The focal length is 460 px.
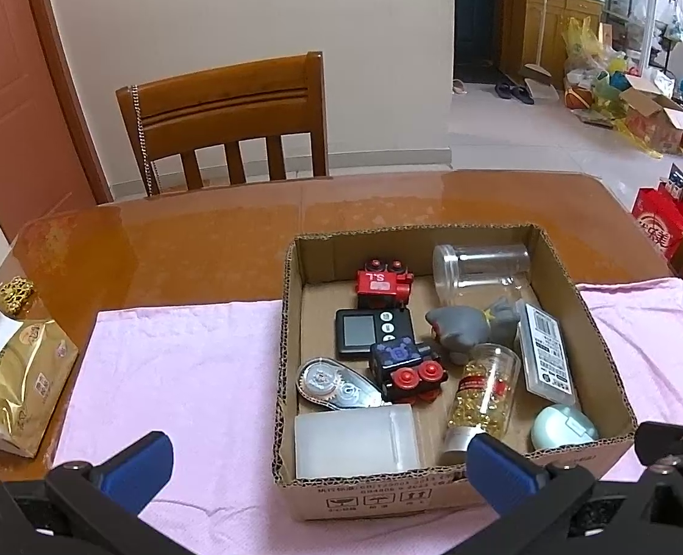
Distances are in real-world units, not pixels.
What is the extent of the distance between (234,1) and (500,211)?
5.488 feet

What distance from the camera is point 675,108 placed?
7.766 ft

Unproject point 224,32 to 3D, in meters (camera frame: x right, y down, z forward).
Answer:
(-0.495, -1.092, 1.750)

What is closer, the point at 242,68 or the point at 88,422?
the point at 88,422

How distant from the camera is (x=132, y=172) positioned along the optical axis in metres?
2.17

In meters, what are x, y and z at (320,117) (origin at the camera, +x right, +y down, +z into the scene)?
(-0.037, -0.302, 0.818)

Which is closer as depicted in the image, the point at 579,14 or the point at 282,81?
the point at 282,81

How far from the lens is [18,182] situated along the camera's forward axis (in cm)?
144.3

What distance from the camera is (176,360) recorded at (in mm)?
411

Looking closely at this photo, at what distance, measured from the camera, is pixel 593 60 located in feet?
9.50

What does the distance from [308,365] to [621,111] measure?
3.41 meters

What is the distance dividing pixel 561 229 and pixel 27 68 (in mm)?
2035

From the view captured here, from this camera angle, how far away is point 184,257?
53.2cm

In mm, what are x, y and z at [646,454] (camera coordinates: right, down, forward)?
(117, 63, 134)

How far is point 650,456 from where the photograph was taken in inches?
5.17

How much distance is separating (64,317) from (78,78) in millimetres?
1888

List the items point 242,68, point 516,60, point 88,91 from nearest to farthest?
point 242,68 → point 88,91 → point 516,60

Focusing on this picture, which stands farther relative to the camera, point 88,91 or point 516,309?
point 88,91

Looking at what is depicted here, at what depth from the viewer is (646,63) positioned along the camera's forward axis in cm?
282.0

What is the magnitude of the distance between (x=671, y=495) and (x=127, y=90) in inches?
35.27

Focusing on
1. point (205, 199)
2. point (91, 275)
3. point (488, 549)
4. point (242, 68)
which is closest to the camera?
point (488, 549)

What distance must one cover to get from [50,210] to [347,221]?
169.4 cm

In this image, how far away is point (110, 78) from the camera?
1.81 meters
